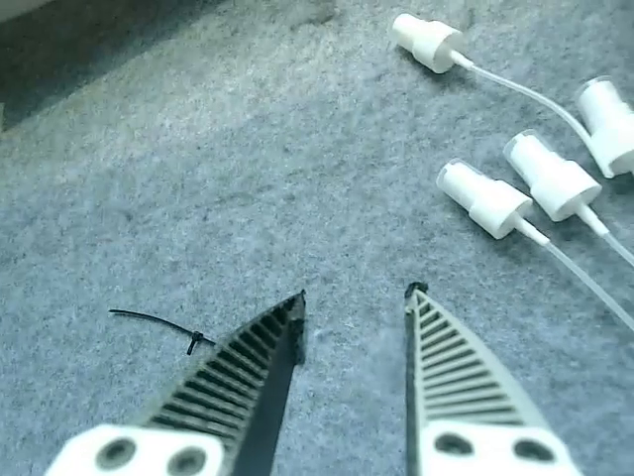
What's nearer the camera in this picture, pixel column 180, row 80 or pixel column 478, row 352?
Answer:
pixel column 478, row 352
Determine whether pixel column 561, row 400 is positioned at a distance of less than 45 centimetres from the camera.
Answer:
Yes.
Is pixel column 588, row 128 in front of pixel column 179, row 186, as seen from the camera?
Answer:
Yes.
please estimate depth for pixel column 273, row 410
Measure in centimeters. Round it. Number only.
Answer:
11
Need depth of pixel column 249, row 17 from the camera. Measure in centimeters. Round it. Number only.
Answer:
31
Could you tell me how far apart pixel column 588, row 128 and pixel column 561, row 400 really are in centimeters? Round it. Number only.
Answer:
12
